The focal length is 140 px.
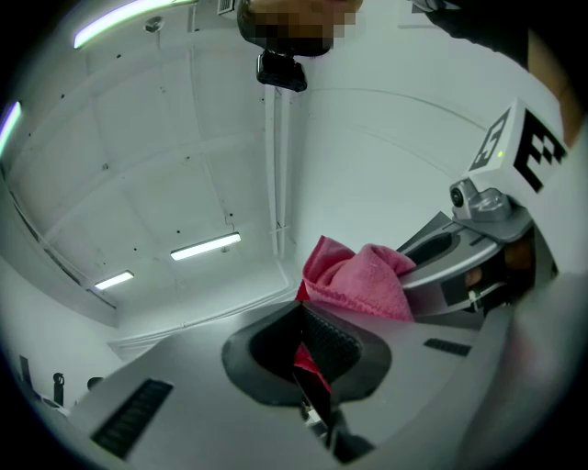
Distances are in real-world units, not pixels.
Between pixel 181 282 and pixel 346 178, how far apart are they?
369.8cm

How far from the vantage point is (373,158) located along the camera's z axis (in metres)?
0.89

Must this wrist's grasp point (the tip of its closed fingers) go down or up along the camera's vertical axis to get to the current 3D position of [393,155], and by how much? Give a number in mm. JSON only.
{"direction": "up", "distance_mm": 588}

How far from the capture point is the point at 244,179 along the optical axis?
208.0 centimetres

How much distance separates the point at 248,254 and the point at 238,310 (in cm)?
127.2

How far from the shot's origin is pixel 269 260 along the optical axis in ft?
10.36

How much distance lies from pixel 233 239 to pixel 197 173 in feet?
3.68

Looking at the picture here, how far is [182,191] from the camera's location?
167.9cm

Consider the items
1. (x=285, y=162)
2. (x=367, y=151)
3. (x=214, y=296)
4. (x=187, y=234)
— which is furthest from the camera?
(x=214, y=296)

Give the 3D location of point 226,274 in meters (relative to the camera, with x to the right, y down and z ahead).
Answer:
(-1.573, 0.896, 2.855)

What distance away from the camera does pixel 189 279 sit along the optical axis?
8.550 feet

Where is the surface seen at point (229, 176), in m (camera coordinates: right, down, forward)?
(-1.039, -0.905, 1.925)

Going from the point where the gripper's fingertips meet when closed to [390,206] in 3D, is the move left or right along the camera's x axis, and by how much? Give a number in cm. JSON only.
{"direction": "right", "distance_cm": 69.1}

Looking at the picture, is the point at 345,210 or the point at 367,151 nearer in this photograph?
the point at 367,151

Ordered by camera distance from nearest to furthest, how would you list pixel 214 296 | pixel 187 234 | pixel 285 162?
1. pixel 285 162
2. pixel 187 234
3. pixel 214 296

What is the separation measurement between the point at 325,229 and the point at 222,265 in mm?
2519

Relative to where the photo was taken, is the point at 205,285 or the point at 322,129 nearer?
the point at 322,129

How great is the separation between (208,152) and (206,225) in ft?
4.16

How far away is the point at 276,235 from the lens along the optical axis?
8.309ft

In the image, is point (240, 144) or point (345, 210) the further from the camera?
point (240, 144)

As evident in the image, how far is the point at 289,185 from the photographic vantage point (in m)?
2.28

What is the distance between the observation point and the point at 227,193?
2.09 meters

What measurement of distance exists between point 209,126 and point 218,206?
1.24 m

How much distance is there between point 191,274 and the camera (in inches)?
102.78

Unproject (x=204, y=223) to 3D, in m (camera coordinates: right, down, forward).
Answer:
(-1.650, -0.209, 2.213)

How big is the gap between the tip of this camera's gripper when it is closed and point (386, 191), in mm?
1095

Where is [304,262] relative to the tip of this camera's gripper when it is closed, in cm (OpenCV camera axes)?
(15.8, 51.3, 275.7)
